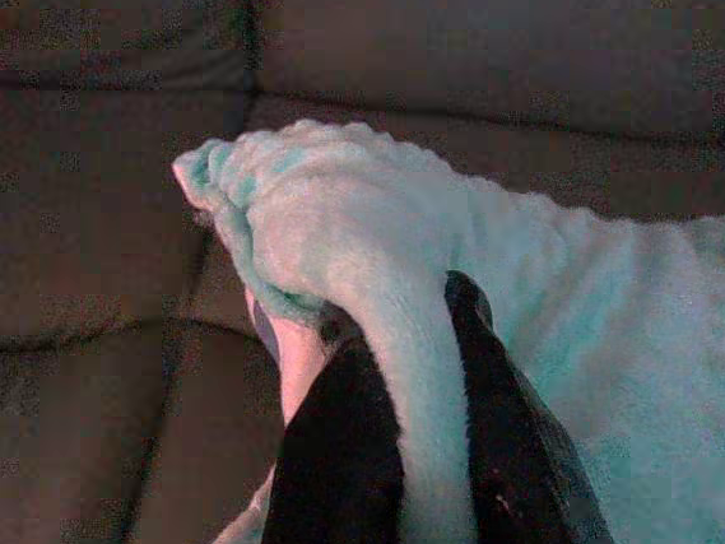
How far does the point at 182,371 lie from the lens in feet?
1.143

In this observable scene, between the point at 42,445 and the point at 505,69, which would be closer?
the point at 42,445

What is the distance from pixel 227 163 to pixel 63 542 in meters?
0.266

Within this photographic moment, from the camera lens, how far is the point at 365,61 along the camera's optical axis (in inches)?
19.02

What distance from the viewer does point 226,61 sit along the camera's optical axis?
0.497 m

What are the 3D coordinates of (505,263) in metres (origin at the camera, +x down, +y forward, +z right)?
(-0.002, 0.123, 0.034)

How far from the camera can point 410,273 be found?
0.233ft

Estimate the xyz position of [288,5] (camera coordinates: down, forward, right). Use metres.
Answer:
(-0.245, 0.476, -0.068)

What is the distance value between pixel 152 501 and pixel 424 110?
401 millimetres

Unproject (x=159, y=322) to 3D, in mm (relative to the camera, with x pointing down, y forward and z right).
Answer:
(36, 366, -143)

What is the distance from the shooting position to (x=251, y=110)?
0.500 m

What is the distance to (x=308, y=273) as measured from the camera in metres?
0.077

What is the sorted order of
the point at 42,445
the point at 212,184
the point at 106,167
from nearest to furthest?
the point at 212,184 → the point at 42,445 → the point at 106,167

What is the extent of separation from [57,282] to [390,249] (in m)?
0.370

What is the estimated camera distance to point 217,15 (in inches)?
18.78

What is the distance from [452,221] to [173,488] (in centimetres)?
26.8

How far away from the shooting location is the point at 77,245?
38.8 cm

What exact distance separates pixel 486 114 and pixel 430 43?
8.8cm

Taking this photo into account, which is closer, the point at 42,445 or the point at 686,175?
the point at 42,445

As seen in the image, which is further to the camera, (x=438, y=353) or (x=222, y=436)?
(x=222, y=436)

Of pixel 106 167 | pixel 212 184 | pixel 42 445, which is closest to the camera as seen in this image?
pixel 212 184

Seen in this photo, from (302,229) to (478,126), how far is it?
0.461 meters

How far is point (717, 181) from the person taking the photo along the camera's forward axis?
1.611ft
